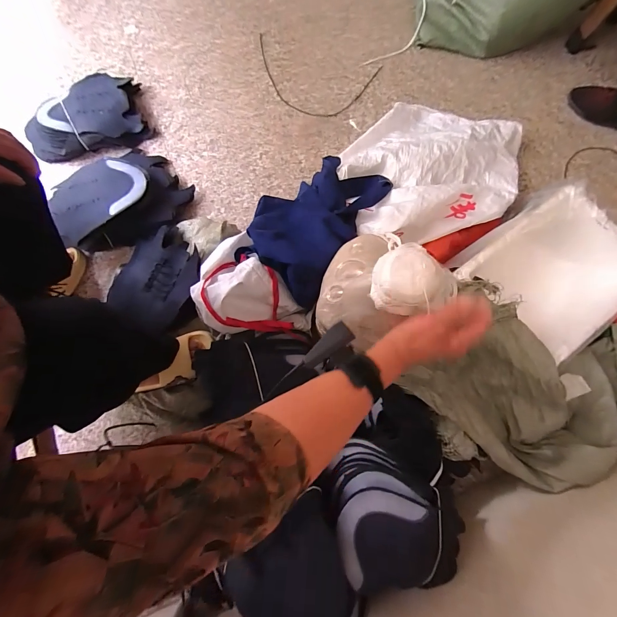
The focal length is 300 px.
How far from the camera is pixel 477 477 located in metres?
0.68

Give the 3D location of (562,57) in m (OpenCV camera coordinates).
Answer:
(0.740, -0.731, 0.889)

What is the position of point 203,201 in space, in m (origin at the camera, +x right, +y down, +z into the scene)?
(-0.278, -0.283, 0.809)

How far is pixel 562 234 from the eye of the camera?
2.231 feet

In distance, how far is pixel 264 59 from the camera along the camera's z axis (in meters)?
0.90

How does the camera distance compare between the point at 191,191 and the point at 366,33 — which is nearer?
the point at 191,191

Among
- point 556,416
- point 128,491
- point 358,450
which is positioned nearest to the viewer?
point 128,491

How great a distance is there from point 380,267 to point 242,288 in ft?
0.92

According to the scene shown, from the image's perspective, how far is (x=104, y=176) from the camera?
0.71 metres

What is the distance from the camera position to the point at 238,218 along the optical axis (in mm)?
797

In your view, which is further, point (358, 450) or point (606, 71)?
point (606, 71)

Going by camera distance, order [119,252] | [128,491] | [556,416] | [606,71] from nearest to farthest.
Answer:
1. [128,491]
2. [556,416]
3. [119,252]
4. [606,71]

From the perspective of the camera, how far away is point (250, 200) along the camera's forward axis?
81.0cm

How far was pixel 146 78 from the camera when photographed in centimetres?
88.3

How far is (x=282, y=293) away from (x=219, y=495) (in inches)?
16.30

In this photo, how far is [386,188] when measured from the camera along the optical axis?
0.70 metres

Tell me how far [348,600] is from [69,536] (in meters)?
0.43

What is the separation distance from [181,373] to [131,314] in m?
0.17

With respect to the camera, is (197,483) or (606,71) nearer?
(197,483)

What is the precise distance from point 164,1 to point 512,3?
994 mm

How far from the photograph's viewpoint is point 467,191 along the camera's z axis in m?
0.69

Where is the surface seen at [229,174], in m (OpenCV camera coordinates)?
(-0.214, -0.364, 0.828)

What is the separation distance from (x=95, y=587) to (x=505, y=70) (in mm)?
1292
